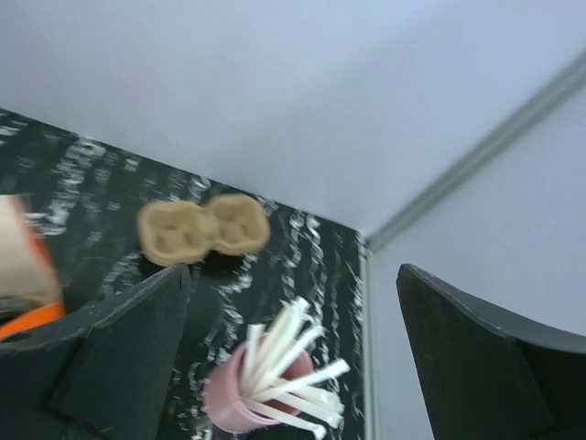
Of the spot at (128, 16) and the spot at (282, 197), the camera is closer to the spot at (128, 16).
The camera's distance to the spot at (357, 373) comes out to 65.7 centimeters.
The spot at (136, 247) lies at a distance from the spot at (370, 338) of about 47.1 centimeters.
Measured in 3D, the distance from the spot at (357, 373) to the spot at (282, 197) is 38.3 centimeters.
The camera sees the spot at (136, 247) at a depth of 60.9 centimeters.
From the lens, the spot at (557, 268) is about 44.8 centimeters away.
